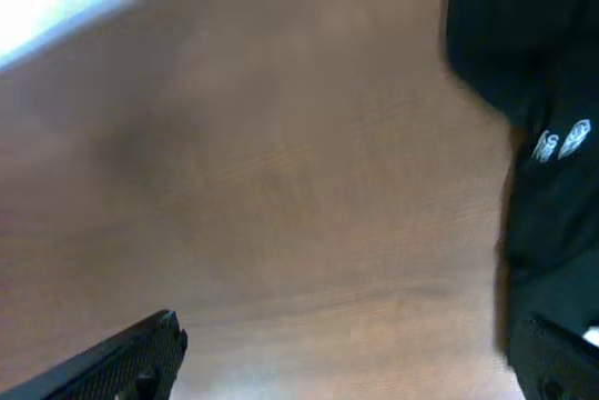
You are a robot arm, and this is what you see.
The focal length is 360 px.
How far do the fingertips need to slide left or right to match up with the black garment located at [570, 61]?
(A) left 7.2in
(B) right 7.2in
(B)
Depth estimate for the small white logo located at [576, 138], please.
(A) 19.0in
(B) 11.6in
(B)
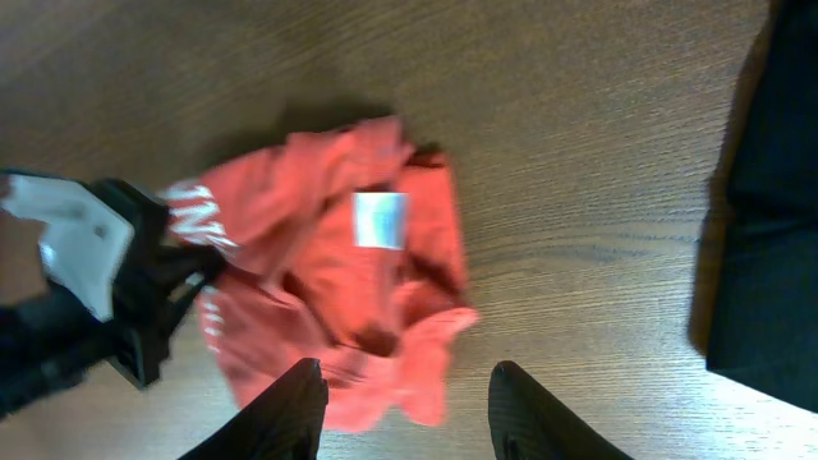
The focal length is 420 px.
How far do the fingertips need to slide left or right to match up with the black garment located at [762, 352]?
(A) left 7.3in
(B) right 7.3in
(B)
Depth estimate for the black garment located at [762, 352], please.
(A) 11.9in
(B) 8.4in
(B)
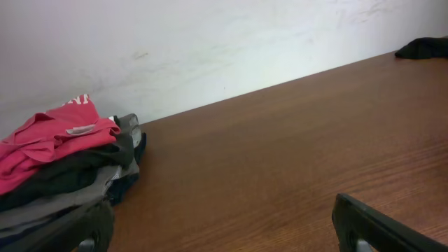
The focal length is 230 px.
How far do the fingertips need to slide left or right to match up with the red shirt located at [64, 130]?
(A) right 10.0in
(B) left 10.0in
(B)
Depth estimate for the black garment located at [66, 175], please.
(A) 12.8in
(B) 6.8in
(A)
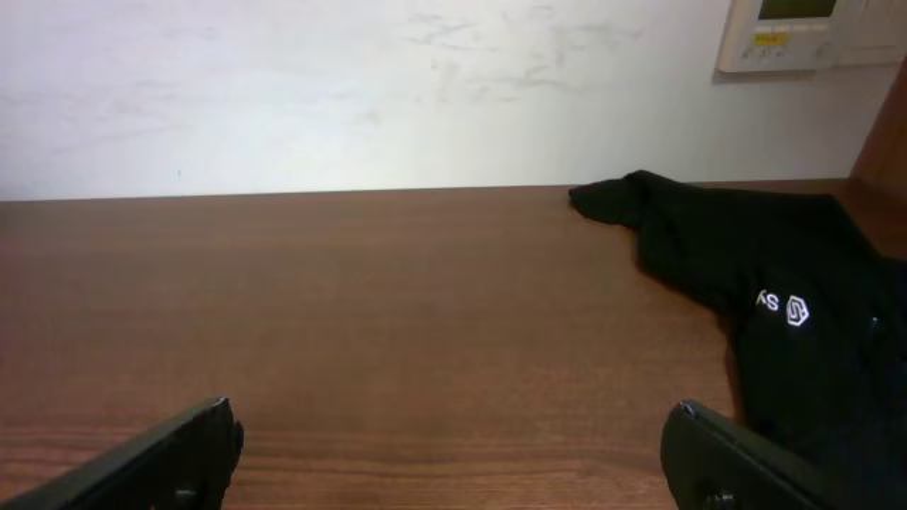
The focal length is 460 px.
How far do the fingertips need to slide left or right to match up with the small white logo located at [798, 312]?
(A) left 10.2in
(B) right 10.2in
(B)
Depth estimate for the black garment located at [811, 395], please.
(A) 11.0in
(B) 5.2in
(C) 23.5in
(A)
